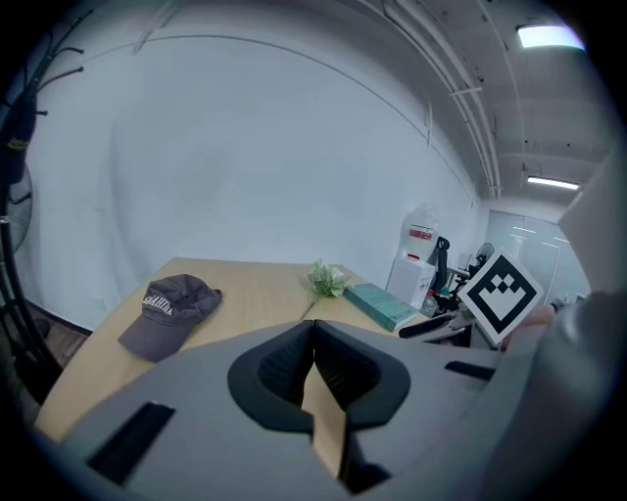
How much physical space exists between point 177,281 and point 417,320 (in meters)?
0.835

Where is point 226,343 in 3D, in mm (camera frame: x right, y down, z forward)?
(-49, 53, 68)

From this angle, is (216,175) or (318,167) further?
(318,167)

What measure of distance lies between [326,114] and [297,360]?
1.193 m

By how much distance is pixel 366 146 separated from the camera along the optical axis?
0.966 metres

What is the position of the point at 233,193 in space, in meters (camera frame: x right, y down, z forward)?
(-0.421, -0.296, 0.700)

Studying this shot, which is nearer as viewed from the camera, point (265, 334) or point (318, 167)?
point (265, 334)

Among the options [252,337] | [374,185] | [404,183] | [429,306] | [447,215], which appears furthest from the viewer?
[447,215]

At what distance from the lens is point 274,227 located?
0.839m

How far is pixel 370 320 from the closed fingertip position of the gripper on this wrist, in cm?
44.2

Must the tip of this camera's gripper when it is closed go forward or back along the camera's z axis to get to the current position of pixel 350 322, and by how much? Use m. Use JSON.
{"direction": "forward", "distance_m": 0.331}

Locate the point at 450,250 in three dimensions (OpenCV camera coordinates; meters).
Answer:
(2.568, 0.014, 2.219)

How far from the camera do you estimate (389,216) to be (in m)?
1.242

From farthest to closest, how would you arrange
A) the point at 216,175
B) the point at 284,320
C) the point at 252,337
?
the point at 216,175 > the point at 284,320 > the point at 252,337

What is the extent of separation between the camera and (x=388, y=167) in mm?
1108

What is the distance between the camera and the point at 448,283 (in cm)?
243.1

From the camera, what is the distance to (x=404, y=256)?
1366mm

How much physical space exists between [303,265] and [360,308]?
475 millimetres

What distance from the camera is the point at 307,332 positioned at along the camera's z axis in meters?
0.096

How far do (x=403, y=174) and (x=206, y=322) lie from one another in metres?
1.708

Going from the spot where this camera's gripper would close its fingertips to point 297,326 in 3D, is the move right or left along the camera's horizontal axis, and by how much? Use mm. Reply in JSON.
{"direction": "left", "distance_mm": 20}

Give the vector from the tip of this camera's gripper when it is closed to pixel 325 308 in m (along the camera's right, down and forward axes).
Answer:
(0.034, 0.157, 0.392)

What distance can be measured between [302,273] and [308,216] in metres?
0.356

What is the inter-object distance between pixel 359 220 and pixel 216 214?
95.0cm

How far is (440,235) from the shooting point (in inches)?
74.75

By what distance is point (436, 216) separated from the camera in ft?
3.704

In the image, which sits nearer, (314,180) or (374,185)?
(314,180)
